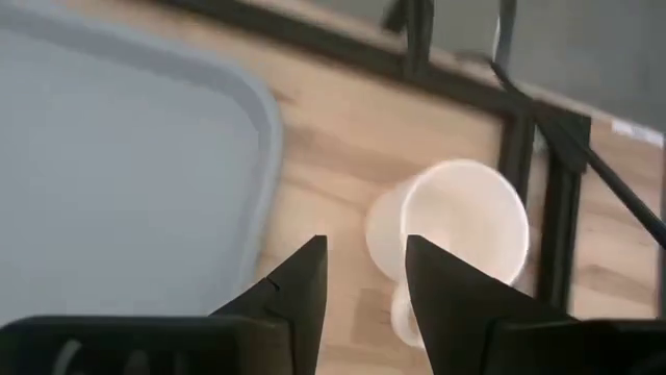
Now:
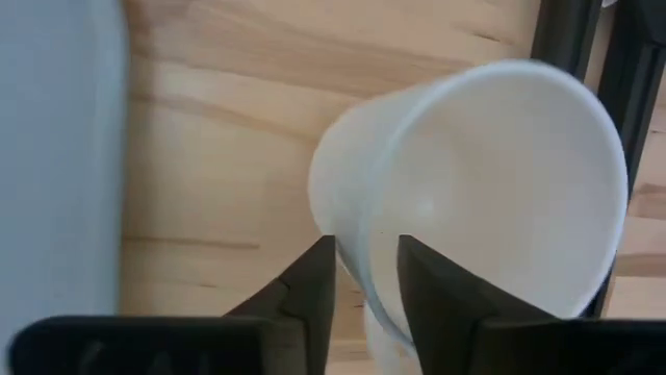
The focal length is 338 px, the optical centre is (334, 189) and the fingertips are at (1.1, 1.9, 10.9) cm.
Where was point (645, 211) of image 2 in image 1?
[596, 286]
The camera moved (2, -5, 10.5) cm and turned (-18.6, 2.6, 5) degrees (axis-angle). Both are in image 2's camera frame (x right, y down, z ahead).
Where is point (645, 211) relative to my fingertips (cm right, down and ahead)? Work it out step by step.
Same point in image 1: (596, 286)
Lens distortion: small
Without the rotation = (596, 286) rotated by (18.6, -2.6, -5) degrees = (568, 152)
Parallax in x = 568 - 645 = -77 px
Pixels from centre = 568 - 334 = 234 px
Depth = (focal length · move right - pixels from centre · move ahead) / parallax = (338 · 2 - 234 · 10.5) / (-77) = (676 - 2457) / (-77) = -1781 / (-77) = 23.1 cm
Right of the camera ≈ 21.6 cm
Down from the camera ≈ 1.6 cm
Offset = (right, down, depth) - fingertips = (21.6, 1.6, 23.1) - (1.1, 1.9, 10.9) = (20.5, -0.3, 12.2) cm
If I closed now, would that point be between the fingertips? no
